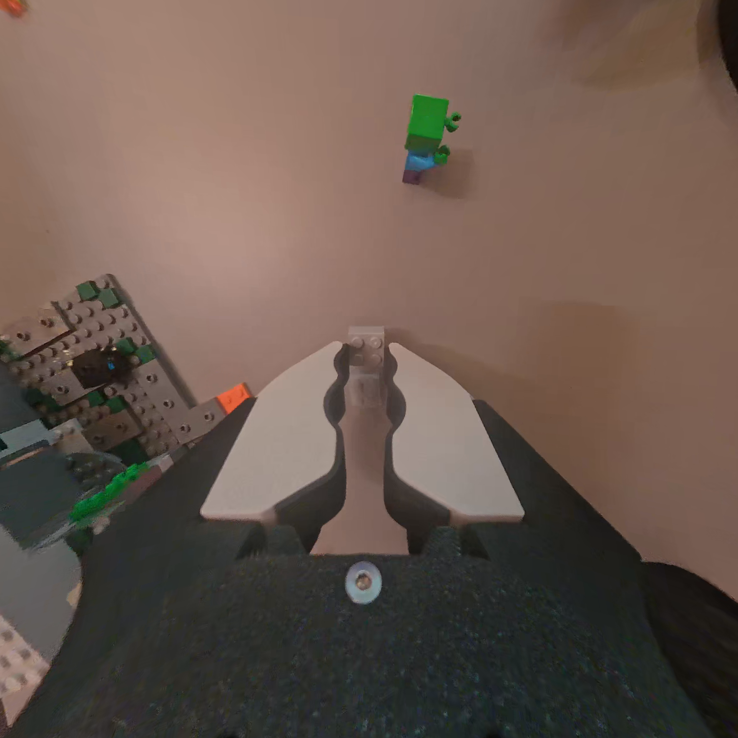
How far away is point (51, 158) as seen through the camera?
0.487ft

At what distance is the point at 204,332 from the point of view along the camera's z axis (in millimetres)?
167

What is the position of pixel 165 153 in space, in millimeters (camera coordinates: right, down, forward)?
(-97, -102, 147)

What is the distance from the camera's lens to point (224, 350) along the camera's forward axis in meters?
0.169

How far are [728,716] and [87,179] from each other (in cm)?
47.8

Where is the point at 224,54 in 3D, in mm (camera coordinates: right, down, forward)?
(-64, -139, 136)

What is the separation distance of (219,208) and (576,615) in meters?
0.188

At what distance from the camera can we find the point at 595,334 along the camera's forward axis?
160mm

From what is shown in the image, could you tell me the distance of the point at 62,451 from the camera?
17.8cm

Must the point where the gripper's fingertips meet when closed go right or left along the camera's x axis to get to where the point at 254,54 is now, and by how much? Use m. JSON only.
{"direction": "left", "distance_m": 0.049}

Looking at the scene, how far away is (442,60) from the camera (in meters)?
0.134

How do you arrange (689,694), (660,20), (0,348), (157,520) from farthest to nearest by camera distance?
(689,694) → (0,348) → (660,20) → (157,520)

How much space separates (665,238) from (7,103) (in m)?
0.315

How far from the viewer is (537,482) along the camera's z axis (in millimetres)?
71

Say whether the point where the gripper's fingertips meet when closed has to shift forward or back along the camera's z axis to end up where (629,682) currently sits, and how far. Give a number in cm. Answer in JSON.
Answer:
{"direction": "back", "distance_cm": 10.3}

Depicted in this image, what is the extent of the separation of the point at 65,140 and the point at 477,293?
0.691 ft

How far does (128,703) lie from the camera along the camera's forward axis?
0.037m

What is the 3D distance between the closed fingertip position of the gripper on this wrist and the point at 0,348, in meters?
0.198

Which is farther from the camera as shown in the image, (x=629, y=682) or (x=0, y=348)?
(x=0, y=348)

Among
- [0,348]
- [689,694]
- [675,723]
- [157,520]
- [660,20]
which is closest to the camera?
[675,723]

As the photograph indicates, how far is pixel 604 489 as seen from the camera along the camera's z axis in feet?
0.594

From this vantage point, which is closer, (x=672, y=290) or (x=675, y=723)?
(x=675, y=723)

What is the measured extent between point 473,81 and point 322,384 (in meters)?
0.149

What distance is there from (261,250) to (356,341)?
70 millimetres

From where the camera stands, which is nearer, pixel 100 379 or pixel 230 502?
pixel 230 502

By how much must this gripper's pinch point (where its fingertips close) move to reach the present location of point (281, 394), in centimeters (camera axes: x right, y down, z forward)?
(-2.5, 1.7, -4.9)

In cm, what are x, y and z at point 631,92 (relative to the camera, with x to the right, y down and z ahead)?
(11.4, -12.0, 13.5)
